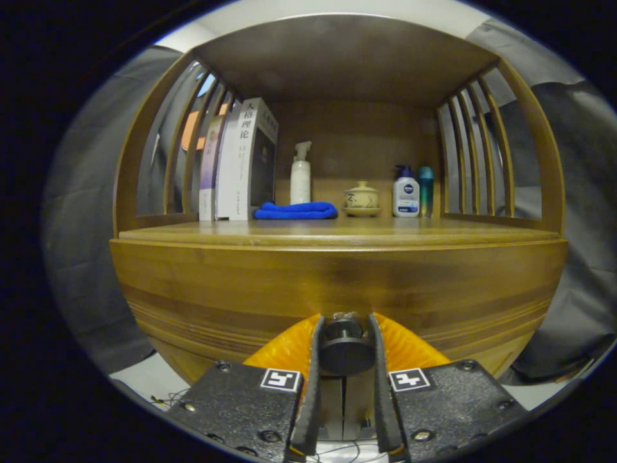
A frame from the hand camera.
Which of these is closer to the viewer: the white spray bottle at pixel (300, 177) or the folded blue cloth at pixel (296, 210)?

The folded blue cloth is nearer.

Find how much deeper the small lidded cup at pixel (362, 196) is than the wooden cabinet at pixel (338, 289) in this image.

It's 267 millimeters farther away.

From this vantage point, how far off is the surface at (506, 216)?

I'd say 211 millimeters.

